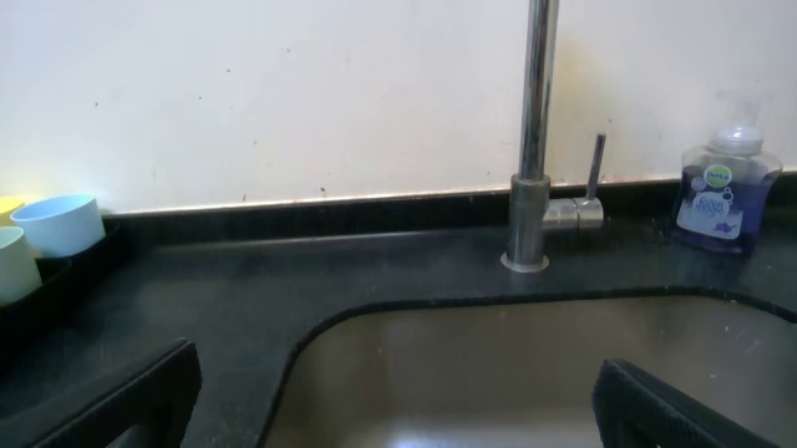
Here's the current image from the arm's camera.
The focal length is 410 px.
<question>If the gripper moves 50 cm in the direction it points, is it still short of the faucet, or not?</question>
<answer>No</answer>
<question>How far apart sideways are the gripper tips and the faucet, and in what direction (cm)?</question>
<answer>right: 13.4</answer>
